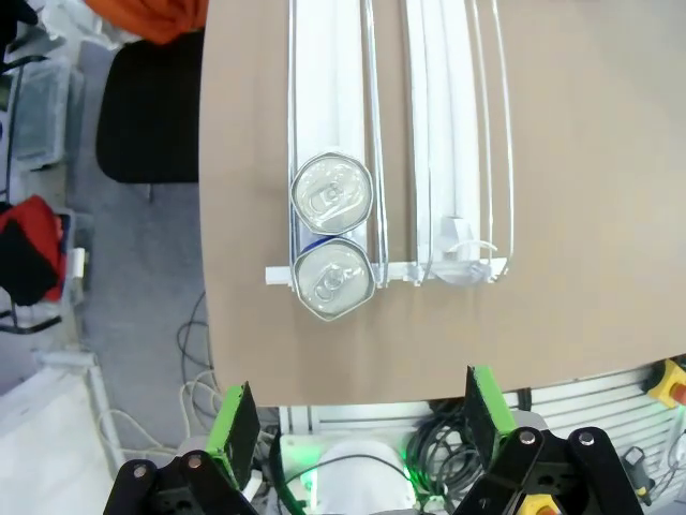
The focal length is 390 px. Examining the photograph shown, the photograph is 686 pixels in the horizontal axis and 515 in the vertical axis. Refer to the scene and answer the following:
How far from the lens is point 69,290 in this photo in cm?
114.2

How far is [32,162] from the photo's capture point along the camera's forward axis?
1.017m

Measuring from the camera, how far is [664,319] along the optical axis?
0.420 metres

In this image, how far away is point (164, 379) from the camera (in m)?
1.338

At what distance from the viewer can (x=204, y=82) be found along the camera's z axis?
1.130ft

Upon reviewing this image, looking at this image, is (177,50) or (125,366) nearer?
(177,50)

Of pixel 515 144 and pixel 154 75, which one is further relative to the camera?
pixel 154 75

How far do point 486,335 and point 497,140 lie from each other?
0.211 metres

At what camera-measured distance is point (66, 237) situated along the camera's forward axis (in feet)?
3.577

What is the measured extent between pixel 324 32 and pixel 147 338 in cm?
131.2

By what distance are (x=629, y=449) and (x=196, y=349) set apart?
136.4 cm

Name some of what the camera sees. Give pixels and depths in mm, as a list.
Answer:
- dispenser (457, 117): 360 mm
- cans (333, 236): 245 mm
- white pusher block (460, 241): 325 mm

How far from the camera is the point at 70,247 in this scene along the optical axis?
1106mm

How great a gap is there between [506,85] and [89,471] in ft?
6.019

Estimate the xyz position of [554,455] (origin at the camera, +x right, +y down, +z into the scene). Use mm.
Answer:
(57, 50, 90)

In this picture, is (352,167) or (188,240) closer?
(352,167)

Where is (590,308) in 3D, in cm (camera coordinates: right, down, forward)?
(29.0, 3.8, 40.9)

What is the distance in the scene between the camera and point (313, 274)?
0.242 metres
